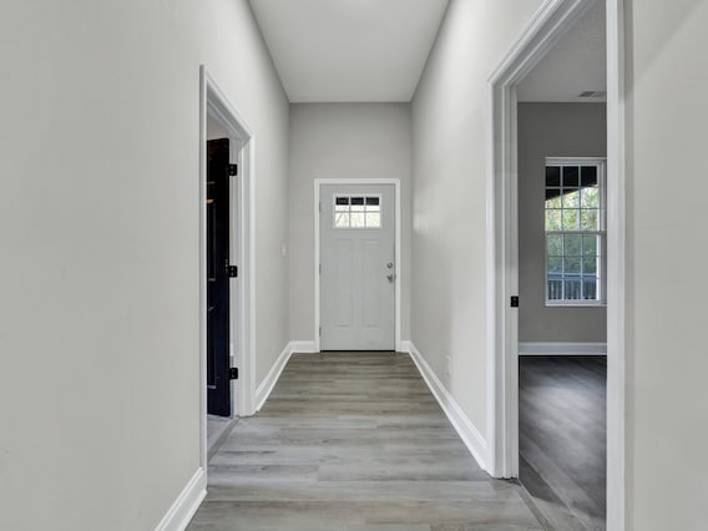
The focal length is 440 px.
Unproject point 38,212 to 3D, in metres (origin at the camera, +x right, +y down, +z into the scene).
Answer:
(-0.71, -0.12, 0.99)

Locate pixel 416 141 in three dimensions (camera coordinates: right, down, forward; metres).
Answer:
(0.66, -1.31, 4.68)

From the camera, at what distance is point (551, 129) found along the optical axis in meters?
5.07

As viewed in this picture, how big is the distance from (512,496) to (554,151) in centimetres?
415

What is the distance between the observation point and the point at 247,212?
3.11m

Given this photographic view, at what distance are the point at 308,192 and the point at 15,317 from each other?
4.28 metres

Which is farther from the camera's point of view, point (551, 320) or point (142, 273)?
point (551, 320)

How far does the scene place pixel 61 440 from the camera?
42.2 inches

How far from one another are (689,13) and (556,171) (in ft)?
15.0

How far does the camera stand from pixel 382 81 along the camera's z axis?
14.8 feet

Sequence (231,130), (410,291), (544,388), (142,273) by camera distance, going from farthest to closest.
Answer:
1. (410,291)
2. (544,388)
3. (231,130)
4. (142,273)

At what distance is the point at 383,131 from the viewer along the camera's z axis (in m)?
5.10

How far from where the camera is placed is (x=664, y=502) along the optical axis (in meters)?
1.07

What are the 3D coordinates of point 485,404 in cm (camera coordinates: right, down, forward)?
(69, 73, 233)

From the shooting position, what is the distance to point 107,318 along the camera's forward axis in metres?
1.27

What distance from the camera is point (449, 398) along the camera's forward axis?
3.08 meters

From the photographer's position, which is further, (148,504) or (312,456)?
(312,456)

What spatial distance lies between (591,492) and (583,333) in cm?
338

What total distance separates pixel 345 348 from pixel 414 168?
2.18 metres

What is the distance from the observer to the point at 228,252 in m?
3.10

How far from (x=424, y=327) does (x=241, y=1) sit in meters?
3.00

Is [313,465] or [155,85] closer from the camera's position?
[155,85]

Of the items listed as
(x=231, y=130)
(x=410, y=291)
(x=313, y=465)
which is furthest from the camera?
(x=410, y=291)
